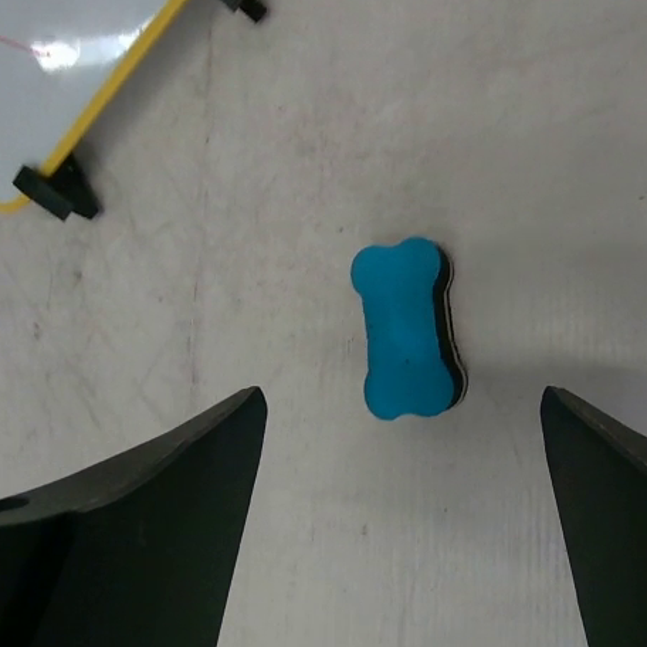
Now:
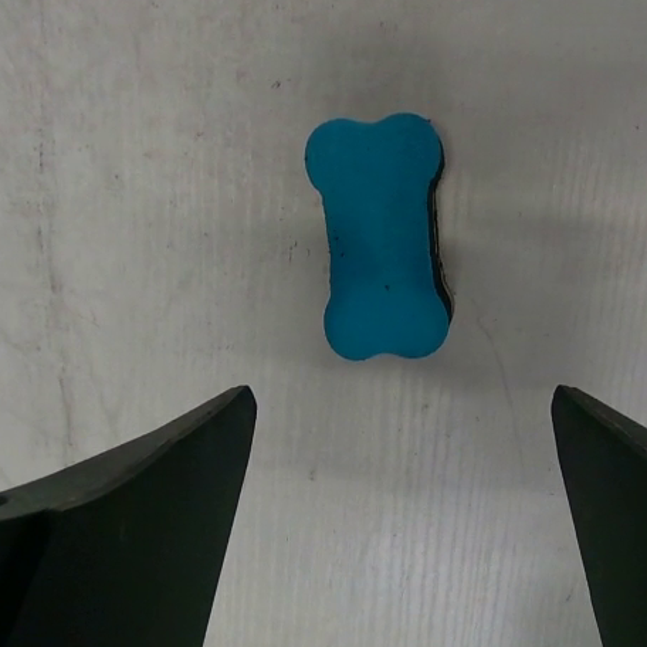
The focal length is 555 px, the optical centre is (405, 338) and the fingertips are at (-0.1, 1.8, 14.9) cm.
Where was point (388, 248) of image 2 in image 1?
[406, 331]
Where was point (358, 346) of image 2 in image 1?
[388, 408]
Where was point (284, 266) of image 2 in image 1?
[344, 355]
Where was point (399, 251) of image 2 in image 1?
[414, 333]
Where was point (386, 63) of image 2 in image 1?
[410, 208]
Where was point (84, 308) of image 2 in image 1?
[211, 394]
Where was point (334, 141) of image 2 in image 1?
[369, 259]
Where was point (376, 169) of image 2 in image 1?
[396, 276]
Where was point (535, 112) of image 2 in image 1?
[517, 230]
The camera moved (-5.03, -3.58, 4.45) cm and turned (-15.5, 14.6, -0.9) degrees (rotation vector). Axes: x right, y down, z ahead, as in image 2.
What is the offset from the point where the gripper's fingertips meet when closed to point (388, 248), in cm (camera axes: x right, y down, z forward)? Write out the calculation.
Same point in image 1: (406, 331)
Lens distortion: small
Corrected for the turn = (406, 331) rotated by (15.5, -14.6, 0.9) degrees = (259, 172)
Shift in x = 259 - 388 = -129 px
Pixels from centre = 259 - 405 = -146 px
Depth = (focal length * move right - pixels from centre * move ahead) / shift = (555 * (-5.03) - (-146) * 4.45) / (-129) = (-2791.65 - (-649.7)) / (-129) = -2141.95 / (-129) = 16.6 cm
Right of the camera = (x - centre x) * depth / focal length = (388 - 405) * 16.6 / 555 = -0.5 cm
Down from the camera = (y - centre y) * depth / focal length = (248 - 338) * 16.6 / 555 = -2.7 cm
From the fingertips = (right, down, depth) - fingertips = (-0.5, -2.7, 16.6) - (-0.1, 1.8, 14.9) = (-0.4, -4.5, 1.7) cm
Is that point where the fingertips would close? no
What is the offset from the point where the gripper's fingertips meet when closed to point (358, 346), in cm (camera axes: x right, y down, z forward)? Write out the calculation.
Same point in image 1: (388, 408)
Lens distortion: small
Corrected for the turn = (388, 408) rotated by (15.5, -14.6, 0.9) degrees = (241, 254)
Shift in x = 241 - 358 = -117 px
Pixels from centre = 241 - 405 = -164 px
Depth = (focal length * move right - pixels from centre * move ahead) / shift = (555 * (-5.03) - (-164) * 4.45) / (-117) = (-2791.65 - (-729.8)) / (-117) = -2061.85 / (-117) = 17.6 cm
Right of the camera = (x - centre x) * depth / focal length = (358 - 405) * 17.6 / 555 = -1.5 cm
Down from the camera = (y - centre y) * depth / focal length = (346 - 338) * 17.6 / 555 = 0.3 cm
From the fingertips = (right, down, depth) - fingertips = (-1.5, 0.3, 17.6) - (-0.1, 1.8, 14.9) = (-1.4, -1.5, 2.7) cm
Is that point where the fingertips would close? no
